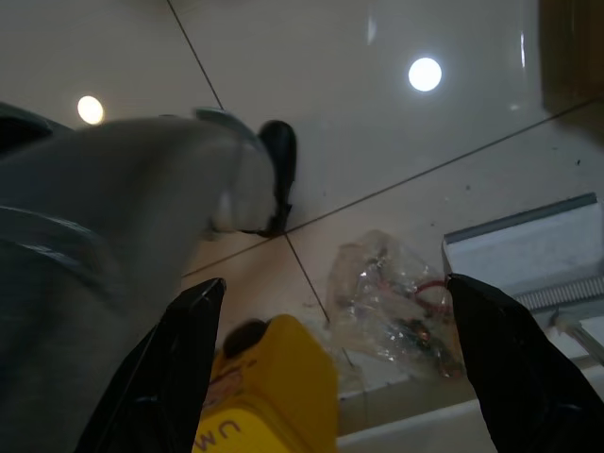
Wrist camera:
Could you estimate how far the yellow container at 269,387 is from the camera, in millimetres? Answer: 491 mm
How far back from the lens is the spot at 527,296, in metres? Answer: 0.570 m
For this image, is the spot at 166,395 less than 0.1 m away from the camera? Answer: yes
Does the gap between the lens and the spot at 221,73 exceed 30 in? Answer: no
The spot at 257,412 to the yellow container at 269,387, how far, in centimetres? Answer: 4.8 cm
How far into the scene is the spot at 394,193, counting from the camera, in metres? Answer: 0.614 m
